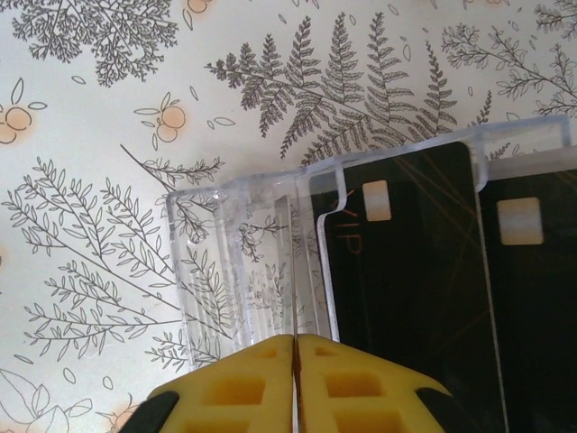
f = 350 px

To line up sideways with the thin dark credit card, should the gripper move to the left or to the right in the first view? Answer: right
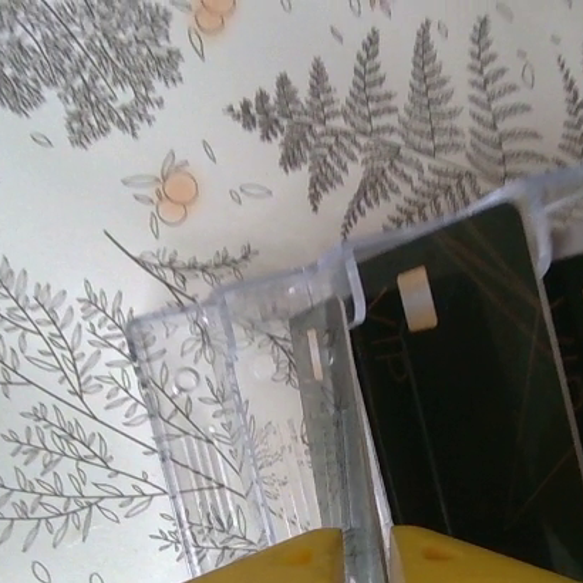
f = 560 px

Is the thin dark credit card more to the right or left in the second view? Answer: right
